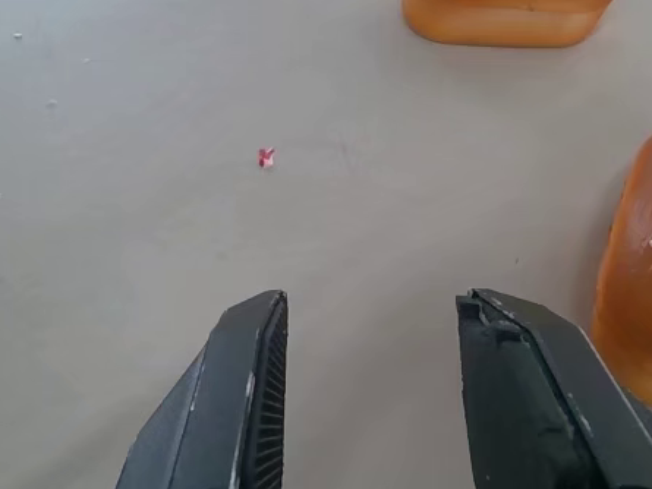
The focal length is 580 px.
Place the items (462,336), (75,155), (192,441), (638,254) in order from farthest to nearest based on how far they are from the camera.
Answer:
1. (75,155)
2. (638,254)
3. (462,336)
4. (192,441)

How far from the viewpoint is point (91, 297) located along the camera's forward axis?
161 millimetres

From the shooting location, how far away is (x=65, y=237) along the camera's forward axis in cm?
17.4

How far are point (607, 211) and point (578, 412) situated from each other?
136mm

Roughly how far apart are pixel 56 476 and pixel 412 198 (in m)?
0.12

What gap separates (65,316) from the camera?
0.16 metres

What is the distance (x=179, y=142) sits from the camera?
19.9cm

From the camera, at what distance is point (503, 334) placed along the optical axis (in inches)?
3.02

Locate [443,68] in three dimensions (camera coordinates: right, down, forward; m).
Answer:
(0.046, -0.069, 0.225)

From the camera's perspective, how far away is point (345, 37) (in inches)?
9.25

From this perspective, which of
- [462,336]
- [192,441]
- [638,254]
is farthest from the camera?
[638,254]

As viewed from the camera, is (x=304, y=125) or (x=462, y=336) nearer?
(x=462, y=336)

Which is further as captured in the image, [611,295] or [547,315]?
[611,295]

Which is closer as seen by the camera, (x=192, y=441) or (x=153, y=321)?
(x=192, y=441)

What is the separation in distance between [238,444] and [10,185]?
162 millimetres

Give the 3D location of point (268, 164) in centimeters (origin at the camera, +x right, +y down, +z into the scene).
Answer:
(-1.9, -2.7, 19.4)

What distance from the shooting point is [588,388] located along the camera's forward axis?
0.213 ft

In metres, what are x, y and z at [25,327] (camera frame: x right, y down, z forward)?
(-0.083, 0.023, 0.156)

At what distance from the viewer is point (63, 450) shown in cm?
13.5

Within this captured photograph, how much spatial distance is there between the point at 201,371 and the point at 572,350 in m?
0.05

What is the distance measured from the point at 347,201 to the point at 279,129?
0.04m

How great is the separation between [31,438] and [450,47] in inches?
7.86

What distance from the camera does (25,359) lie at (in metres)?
0.15
